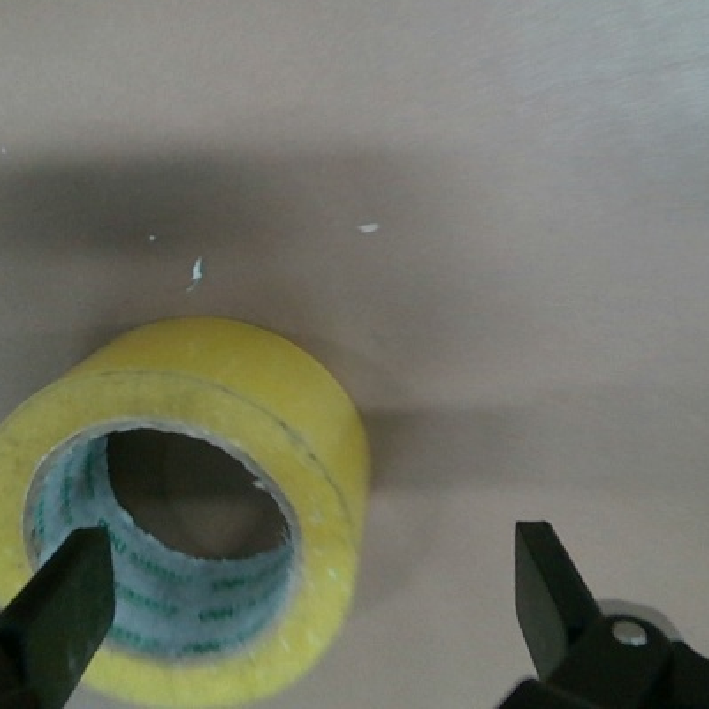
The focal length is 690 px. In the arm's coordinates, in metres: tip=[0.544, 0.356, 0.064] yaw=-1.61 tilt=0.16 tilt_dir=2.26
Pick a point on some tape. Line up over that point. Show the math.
Tape: at (207, 630)
Spot straight below the gripper: (323, 508)
Gap right in the picture ≈ -0.039 m
Gap up in the picture ≈ -0.053 m
Picture right, in the arm's axes = (cos(yaw), sin(yaw)) = (cos(-1.61), sin(-1.61)) = (-0.039, -0.999)
Picture up, in the arm's axes = (-sin(yaw), cos(yaw)) = (0.999, -0.039)
Move = gap right * picture right + gap up * picture up = -0.039 * (-0.039, -0.999) + (-0.053) * (0.999, -0.039) = (-0.051, 0.041) m
Goal = tip + move = (0.544, 0.356) + (-0.051, 0.041) = (0.493, 0.397) m
Length of the move = sqrt((-0.051)^2 + 0.041^2) = 0.065 m
Lined up before moving (within 0.02 m)? 0.065 >= 0.02, so no
